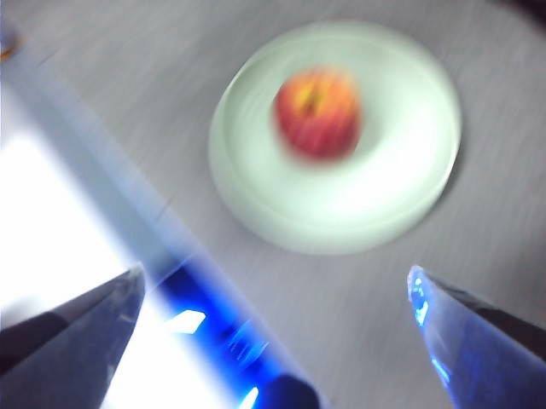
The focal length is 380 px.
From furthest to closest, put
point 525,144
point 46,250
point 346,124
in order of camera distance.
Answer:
point 46,250, point 525,144, point 346,124

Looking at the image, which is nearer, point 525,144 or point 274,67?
point 525,144

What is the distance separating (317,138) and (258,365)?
184 mm

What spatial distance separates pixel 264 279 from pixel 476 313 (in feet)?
0.83

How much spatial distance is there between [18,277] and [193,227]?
0.538 ft

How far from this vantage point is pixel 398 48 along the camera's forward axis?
1.153 ft

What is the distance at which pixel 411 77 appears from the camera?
340 millimetres

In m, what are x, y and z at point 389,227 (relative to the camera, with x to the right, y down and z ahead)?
(0.090, 0.020, 0.316)

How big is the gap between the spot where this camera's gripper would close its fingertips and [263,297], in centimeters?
19.0

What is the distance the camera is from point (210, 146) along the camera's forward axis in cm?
35.3

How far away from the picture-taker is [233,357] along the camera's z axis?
0.31 metres

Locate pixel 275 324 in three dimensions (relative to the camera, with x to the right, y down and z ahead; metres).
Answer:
(-0.004, 0.098, 0.310)

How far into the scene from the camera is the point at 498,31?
342 millimetres

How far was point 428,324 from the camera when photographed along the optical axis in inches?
3.74

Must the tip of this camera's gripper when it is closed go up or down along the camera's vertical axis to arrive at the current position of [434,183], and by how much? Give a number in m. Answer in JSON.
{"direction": "up", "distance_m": 0.041}

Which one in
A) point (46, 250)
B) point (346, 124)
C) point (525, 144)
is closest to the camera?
point (346, 124)

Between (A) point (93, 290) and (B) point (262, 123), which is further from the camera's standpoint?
(B) point (262, 123)

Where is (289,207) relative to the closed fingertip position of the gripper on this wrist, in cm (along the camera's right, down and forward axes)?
(0.8, -2.2, 19.3)

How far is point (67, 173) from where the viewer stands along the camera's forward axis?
14.34 inches

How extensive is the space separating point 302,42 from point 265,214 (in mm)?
170

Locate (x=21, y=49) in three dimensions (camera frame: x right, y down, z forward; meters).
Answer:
(-0.272, -0.162, 0.406)

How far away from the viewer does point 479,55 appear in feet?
1.11

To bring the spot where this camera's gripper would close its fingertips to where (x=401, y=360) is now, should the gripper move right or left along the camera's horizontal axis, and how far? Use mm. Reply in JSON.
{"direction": "right", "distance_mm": 33}

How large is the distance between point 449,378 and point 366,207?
238 mm

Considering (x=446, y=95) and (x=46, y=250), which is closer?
(x=446, y=95)

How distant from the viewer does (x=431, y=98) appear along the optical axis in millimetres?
324

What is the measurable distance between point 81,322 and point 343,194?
26.9cm
